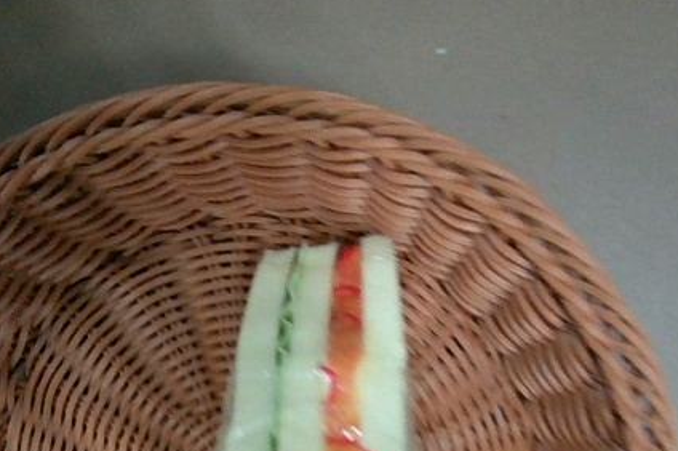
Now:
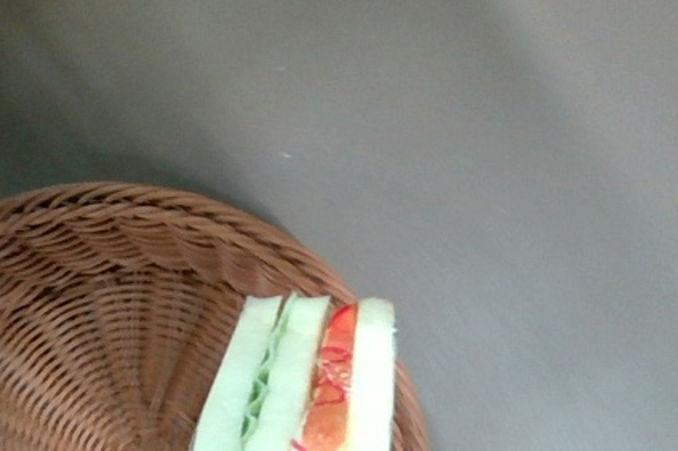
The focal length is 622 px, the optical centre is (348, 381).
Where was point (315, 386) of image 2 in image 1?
moved
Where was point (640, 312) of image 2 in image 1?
out of view
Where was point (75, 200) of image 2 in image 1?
[156, 119]
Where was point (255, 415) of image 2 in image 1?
moved
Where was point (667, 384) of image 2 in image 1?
out of view
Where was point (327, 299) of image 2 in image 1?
moved
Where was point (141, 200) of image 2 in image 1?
[252, 114]
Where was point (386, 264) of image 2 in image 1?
[577, 209]
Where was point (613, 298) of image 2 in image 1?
out of view
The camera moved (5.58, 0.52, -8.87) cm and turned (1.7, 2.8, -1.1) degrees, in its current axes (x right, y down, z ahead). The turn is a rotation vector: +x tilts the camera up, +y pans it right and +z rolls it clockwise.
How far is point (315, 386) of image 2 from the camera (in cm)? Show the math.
Same point in image 1: it moved, so can't triangulate
Depth by eye ~ 14.0 cm
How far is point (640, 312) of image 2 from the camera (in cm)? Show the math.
Same point in image 1: out of view, so can't triangulate
Depth by eye ~ 32.8 cm
